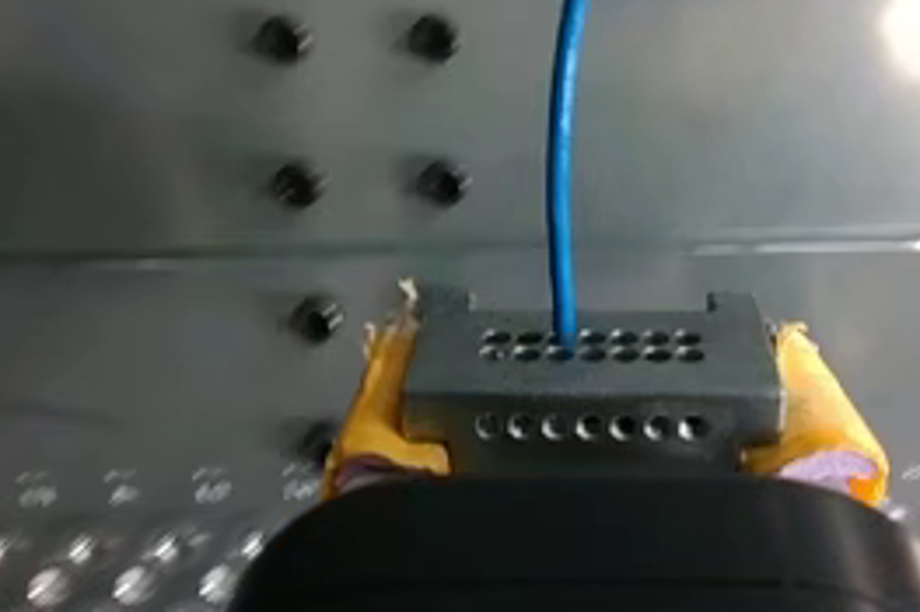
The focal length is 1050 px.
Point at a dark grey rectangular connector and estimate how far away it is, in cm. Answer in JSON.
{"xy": [648, 400], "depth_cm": 11.3}
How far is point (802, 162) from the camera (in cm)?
22.3
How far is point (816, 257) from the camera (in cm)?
22.8
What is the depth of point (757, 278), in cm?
22.9
